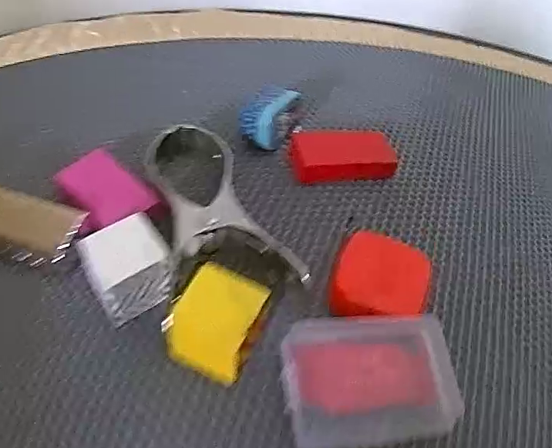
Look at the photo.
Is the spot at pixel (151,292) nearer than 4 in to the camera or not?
no
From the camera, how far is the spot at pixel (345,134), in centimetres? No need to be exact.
Close to 30 cm.
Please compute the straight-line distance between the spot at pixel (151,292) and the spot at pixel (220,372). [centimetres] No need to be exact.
Looks like 5 cm.
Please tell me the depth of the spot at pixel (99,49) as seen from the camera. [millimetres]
The spot at pixel (99,49) sits about 361 mm away.
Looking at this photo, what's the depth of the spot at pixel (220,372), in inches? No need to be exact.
Looks like 8 in.
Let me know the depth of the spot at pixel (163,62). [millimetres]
354 mm, roughly.
